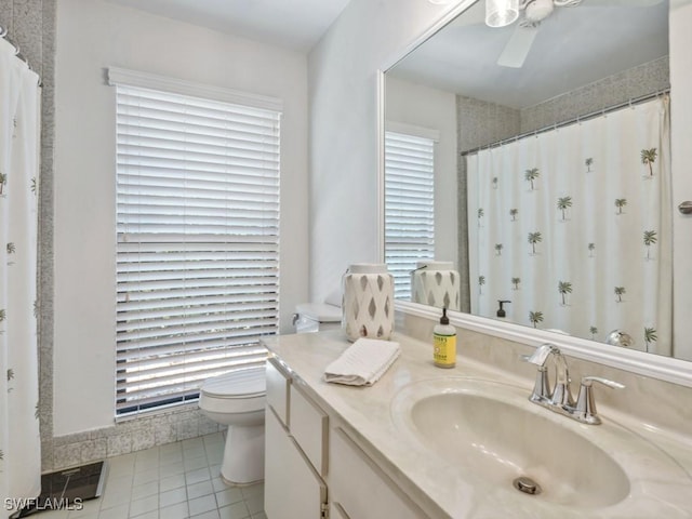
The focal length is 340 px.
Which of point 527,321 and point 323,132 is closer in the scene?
point 527,321

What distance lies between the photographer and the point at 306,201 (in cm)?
244

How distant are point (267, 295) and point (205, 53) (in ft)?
5.21

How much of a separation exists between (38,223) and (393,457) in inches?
81.7

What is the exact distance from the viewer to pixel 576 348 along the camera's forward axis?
32.0 inches

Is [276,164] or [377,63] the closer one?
[377,63]

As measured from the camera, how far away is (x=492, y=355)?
1016 millimetres

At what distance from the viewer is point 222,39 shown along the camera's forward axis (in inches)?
85.0

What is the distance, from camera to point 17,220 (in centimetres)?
148

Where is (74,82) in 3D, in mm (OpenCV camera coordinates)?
(-1453, -944, 1812)

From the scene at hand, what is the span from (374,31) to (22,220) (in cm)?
182

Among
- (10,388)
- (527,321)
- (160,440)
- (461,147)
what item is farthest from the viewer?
(160,440)

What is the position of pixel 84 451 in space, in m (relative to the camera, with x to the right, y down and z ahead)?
(-1.40, 1.03, 1.82)

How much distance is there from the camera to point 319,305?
2.11 m

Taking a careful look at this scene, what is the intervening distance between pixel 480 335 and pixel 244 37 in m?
2.30

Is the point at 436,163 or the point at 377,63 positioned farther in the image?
the point at 377,63

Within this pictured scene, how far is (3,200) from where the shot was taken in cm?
137

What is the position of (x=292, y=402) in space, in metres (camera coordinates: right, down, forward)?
(-0.16, 0.44, 1.04)

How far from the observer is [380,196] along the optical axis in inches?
62.8

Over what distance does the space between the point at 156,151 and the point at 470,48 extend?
1.77m

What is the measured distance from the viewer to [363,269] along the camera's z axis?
4.23ft

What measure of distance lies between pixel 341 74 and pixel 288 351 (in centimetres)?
161

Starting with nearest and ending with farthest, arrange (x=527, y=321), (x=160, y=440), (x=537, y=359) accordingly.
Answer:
(x=537, y=359) < (x=527, y=321) < (x=160, y=440)
